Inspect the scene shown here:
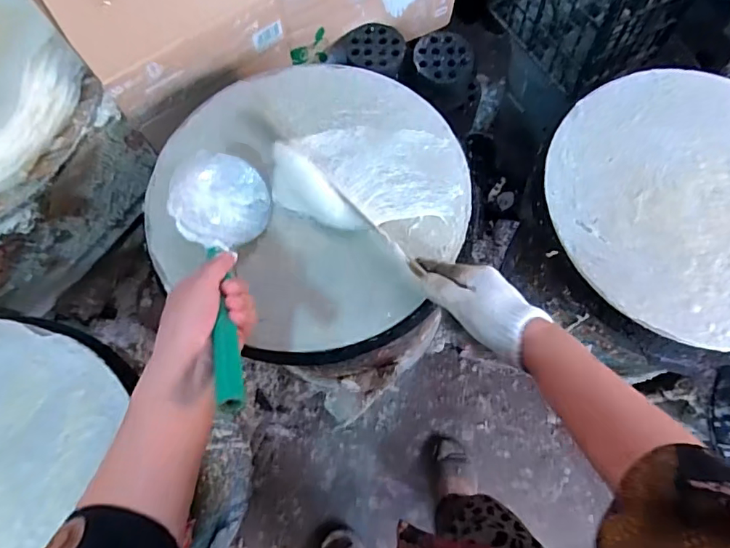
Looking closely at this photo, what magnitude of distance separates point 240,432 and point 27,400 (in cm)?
39.6

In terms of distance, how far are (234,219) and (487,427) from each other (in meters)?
0.95

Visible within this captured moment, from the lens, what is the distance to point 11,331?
1.886 feet

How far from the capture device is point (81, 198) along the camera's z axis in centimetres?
77.9

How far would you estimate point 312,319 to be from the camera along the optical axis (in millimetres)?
558

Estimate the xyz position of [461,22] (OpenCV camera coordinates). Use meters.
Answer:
(0.327, -0.844, 1.684)

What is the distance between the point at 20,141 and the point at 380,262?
47.4cm

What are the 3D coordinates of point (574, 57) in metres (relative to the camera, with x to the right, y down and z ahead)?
(0.469, -0.484, 1.097)

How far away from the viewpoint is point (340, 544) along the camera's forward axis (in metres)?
1.23

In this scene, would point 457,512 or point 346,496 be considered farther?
point 346,496

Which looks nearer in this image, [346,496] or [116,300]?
[116,300]

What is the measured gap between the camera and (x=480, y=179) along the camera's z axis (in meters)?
1.21

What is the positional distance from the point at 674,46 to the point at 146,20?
1.33 m

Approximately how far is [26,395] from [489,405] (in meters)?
1.03

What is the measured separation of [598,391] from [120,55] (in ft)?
2.13

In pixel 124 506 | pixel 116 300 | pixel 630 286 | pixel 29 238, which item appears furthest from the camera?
pixel 116 300

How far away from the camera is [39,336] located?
1.852 feet

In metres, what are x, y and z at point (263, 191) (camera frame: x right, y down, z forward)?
(-0.117, -0.096, 0.607)

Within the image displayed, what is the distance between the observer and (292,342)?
554 mm

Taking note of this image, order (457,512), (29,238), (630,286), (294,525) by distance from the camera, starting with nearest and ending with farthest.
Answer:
(630,286), (29,238), (457,512), (294,525)

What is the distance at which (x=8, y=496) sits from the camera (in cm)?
51.1

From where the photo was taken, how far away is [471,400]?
1306 millimetres

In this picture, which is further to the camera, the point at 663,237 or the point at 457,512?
the point at 457,512
